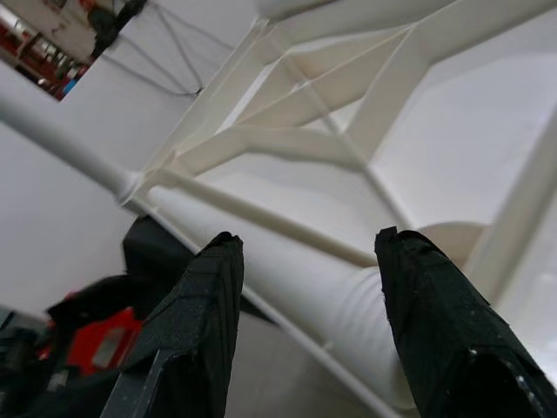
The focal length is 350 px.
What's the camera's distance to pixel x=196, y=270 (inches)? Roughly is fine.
3 inches
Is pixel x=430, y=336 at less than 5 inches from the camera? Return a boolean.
true
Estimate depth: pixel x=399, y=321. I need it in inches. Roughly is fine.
3 inches
